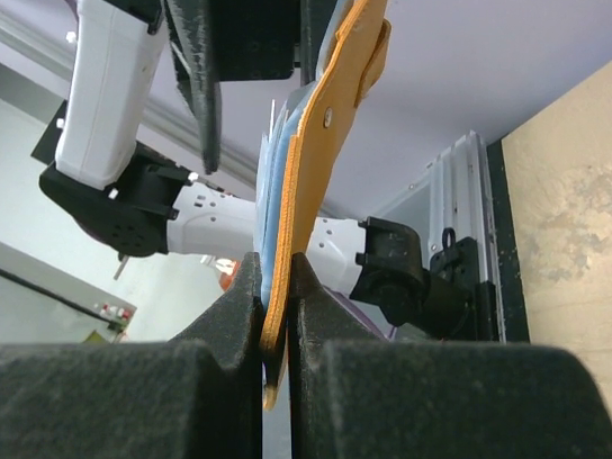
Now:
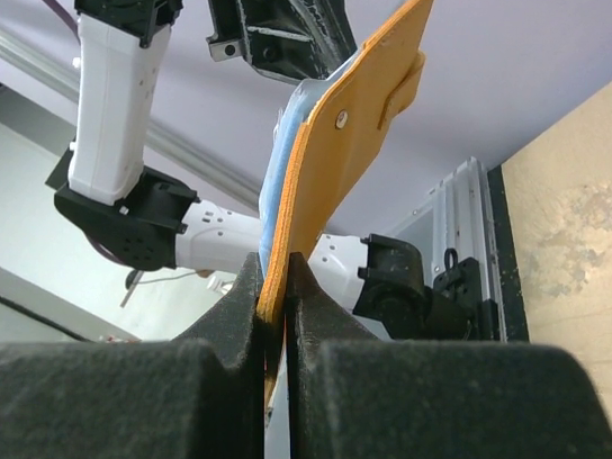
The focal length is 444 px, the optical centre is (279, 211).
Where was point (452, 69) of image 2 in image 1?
[454, 39]
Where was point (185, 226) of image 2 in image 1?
[176, 212]
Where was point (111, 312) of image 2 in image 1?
[106, 281]
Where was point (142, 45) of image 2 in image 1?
moved
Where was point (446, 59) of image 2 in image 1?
[447, 28]
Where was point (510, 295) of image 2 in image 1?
[508, 276]
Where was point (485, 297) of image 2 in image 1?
[483, 279]
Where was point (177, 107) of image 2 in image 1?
[164, 79]
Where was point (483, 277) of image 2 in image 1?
[481, 257]
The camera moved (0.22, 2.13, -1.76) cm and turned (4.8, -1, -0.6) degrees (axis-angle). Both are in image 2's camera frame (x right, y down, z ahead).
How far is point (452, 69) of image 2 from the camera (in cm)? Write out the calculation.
In image 1: (454, 39)
Lens distortion: small
Corrected for the turn = (454, 39) rotated by (-4.8, 1, 0.6) degrees = (460, 81)
Disparity in y = 81 − 69 = 12 px
Pixels from centre = 81 − 211 = -130 px
Depth = (focal length × move down − pixels from centre × move ahead) ÷ disparity = (444 × 2.13 − (-130) × (-1.76)) ÷ 12 = (945.72 − 228.8) ÷ 12 = 716.92 ÷ 12 = 59.7 cm
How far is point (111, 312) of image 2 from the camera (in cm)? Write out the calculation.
In image 1: (106, 281)
Lens distortion: small
Corrected for the turn = (106, 281) rotated by (-4.8, 1, 0.6) degrees = (111, 317)
Disparity in y = 317 − 312 = 5 px, too small to triangulate
Estimated depth ≈ 263.4 cm
